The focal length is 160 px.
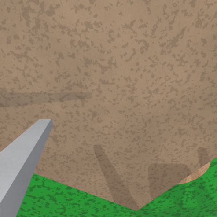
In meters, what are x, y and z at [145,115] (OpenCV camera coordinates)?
(0.031, 0.006, 0.135)

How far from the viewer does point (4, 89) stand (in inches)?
4.47

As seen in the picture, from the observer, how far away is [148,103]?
0.129 metres

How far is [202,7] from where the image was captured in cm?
9.8

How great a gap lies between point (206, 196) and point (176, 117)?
0.909ft

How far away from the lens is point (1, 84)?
111 millimetres

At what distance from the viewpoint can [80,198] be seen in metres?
0.287

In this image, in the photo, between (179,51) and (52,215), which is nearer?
(179,51)

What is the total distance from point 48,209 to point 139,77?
31.8cm

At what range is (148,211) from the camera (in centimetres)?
32.9

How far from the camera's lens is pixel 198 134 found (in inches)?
5.94

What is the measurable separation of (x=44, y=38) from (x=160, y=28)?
0.074 metres

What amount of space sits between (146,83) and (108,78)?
0.030 metres

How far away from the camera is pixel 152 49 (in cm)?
10.8

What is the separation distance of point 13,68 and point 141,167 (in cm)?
15.0

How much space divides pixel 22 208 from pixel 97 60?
328 millimetres

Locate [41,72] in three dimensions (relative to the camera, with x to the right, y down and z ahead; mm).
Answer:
(-47, -26, 110)

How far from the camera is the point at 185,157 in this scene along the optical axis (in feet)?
0.546

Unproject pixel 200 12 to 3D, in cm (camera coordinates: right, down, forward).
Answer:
(5.7, -5.9, 10.0)
